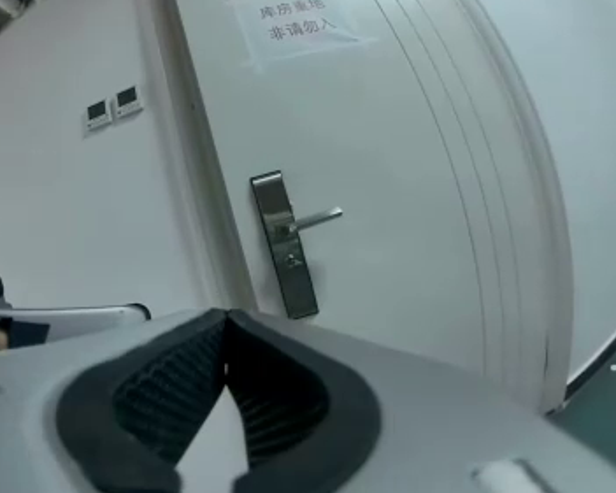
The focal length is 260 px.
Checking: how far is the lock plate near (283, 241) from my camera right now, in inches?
22.3 in.
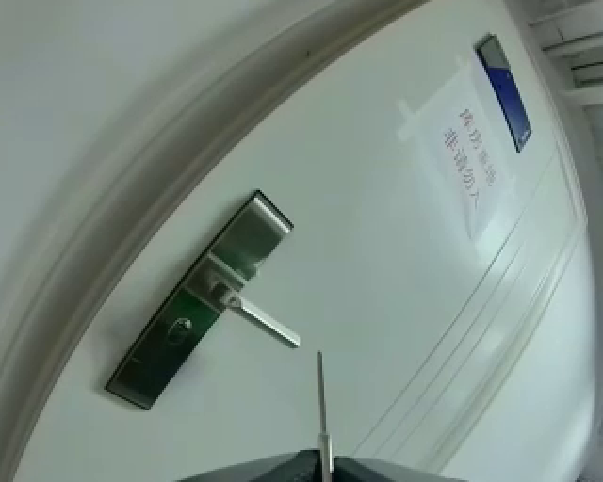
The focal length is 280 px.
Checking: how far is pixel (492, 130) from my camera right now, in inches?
22.0 in.
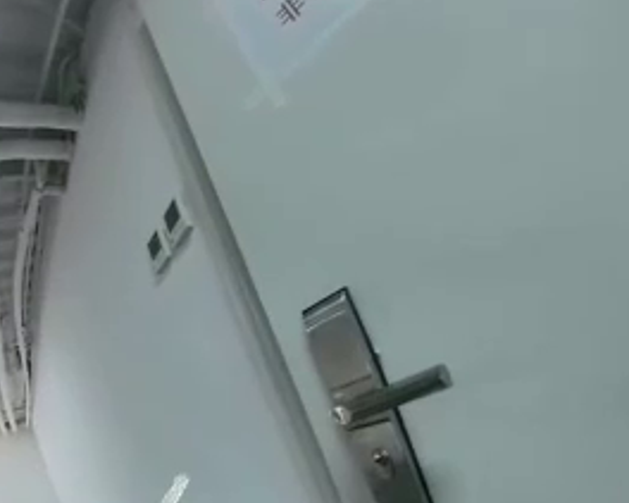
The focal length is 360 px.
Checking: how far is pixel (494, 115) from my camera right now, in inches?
12.3 in.
